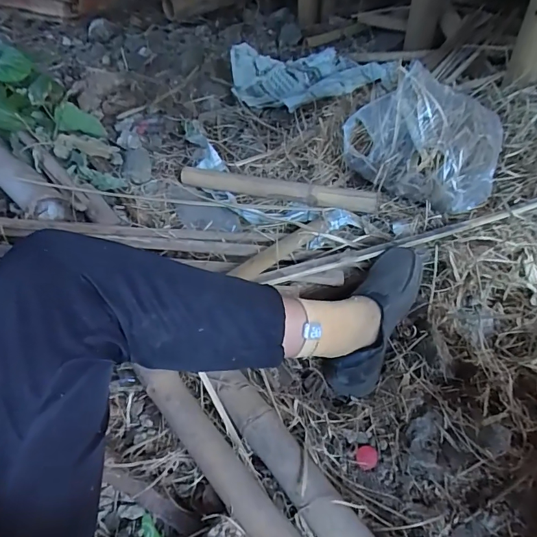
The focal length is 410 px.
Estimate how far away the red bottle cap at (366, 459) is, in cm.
58.5
